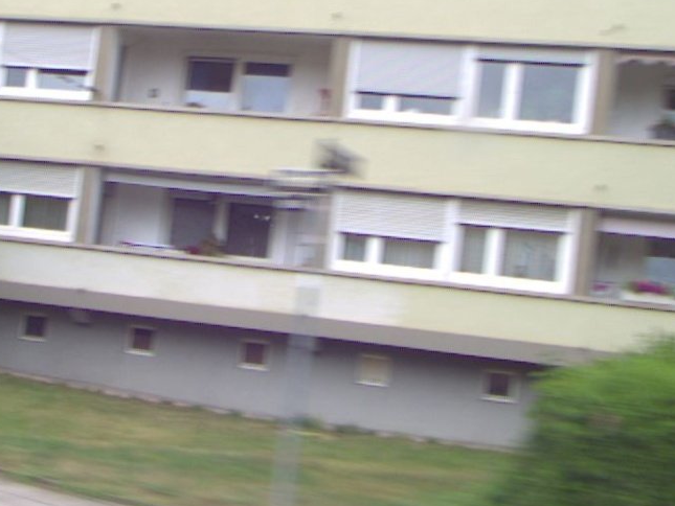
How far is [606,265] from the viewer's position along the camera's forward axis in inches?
794

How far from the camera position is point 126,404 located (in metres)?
17.3

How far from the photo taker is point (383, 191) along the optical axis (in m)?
19.5

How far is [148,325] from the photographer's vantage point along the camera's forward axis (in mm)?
20514

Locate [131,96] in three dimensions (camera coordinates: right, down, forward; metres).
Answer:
(-4.37, -3.18, 21.72)

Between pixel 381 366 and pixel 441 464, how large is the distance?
6390 mm

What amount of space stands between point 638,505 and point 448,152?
38.0 feet

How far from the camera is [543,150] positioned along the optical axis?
1912 centimetres

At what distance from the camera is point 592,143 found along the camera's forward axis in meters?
19.0

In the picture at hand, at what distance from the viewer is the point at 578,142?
19060 millimetres

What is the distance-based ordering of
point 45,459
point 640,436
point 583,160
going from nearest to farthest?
1. point 640,436
2. point 45,459
3. point 583,160

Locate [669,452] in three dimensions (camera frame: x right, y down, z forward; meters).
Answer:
(2.64, 1.55, 8.57)

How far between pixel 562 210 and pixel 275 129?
5445 mm

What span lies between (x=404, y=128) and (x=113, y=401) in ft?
23.6

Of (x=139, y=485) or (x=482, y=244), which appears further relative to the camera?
(x=482, y=244)

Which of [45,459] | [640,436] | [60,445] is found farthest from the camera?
[60,445]

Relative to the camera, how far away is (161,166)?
2005cm

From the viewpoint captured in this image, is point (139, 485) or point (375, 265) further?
point (375, 265)

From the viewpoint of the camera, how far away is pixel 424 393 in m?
19.6

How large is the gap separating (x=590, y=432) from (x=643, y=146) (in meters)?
11.3

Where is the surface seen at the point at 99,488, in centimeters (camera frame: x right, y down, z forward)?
(-195, 186, 821)

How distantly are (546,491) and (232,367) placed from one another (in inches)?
482

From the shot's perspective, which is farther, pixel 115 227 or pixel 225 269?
pixel 115 227
